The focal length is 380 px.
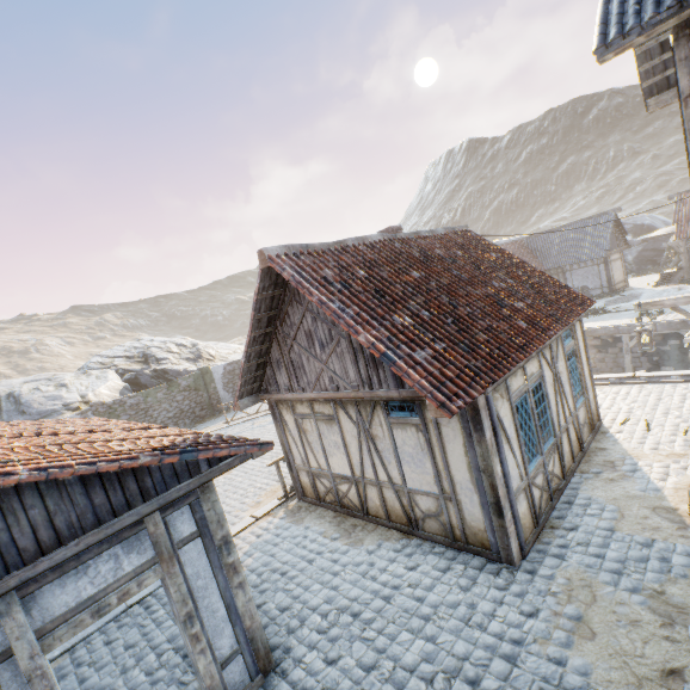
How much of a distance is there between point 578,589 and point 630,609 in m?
0.62

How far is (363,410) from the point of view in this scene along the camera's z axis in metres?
7.52

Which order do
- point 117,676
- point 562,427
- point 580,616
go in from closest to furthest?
point 580,616, point 117,676, point 562,427

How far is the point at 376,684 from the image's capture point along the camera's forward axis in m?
4.75

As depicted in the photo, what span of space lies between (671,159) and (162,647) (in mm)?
112910

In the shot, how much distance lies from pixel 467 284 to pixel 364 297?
3041mm

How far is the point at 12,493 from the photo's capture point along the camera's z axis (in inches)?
143

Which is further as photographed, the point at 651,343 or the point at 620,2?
the point at 651,343

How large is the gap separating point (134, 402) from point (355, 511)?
18.2m

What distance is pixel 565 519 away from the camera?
6.80 m

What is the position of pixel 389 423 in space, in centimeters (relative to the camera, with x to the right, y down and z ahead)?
(83, 146, 710)

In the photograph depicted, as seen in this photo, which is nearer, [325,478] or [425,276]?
[425,276]

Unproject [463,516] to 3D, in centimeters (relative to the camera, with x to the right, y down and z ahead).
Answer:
(204, 294, 650)

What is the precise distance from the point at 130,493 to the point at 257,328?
167 inches

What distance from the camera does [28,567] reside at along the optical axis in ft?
11.8

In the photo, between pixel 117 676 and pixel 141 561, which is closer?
pixel 141 561

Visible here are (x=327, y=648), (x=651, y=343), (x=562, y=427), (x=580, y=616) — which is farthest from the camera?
(x=651, y=343)

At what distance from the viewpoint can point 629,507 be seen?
21.9ft

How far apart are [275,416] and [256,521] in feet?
8.92

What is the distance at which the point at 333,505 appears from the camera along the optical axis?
359 inches

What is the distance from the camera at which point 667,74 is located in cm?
800

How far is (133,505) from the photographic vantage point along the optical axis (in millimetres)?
4330

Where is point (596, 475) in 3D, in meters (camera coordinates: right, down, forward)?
(5.15, 2.68, 7.83)
